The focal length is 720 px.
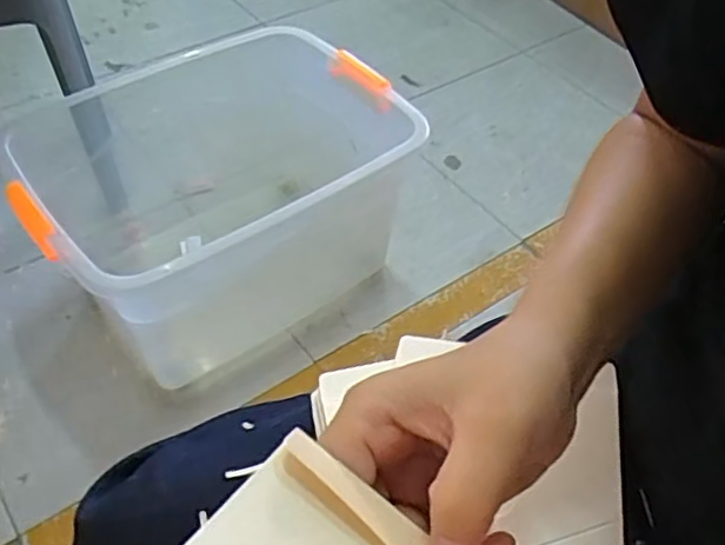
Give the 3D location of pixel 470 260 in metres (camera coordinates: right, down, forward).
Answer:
(0.186, -0.020, 1.233)

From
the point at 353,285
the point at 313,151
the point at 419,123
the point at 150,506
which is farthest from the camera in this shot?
the point at 313,151

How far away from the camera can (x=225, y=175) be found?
1.33 meters

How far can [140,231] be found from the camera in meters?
1.21

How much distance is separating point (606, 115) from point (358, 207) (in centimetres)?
81.0

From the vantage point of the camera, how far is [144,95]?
3.598ft

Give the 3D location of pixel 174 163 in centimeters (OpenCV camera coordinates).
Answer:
(-32.9, -19.2, 125.8)

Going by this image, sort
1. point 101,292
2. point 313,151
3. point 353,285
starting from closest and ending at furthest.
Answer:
1. point 101,292
2. point 353,285
3. point 313,151

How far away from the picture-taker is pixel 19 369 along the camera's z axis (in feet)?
3.52

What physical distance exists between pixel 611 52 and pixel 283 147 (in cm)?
82.1

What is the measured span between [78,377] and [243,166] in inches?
19.20

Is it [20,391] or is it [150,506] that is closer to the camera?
[150,506]

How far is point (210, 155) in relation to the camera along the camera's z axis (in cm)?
128.7

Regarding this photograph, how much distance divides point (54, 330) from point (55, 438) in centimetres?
19.3

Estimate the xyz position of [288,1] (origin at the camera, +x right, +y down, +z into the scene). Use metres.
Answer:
(-0.186, -0.684, 1.805)

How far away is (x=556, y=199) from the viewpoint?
133.3 cm

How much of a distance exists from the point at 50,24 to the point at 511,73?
98.7cm

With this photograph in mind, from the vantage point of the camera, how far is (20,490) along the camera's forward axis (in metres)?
0.95

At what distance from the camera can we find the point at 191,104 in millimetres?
1175

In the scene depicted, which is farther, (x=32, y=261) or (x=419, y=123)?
(x=32, y=261)

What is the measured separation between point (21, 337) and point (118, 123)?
0.36 m

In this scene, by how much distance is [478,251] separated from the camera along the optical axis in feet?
4.10

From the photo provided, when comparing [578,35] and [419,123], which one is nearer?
[419,123]
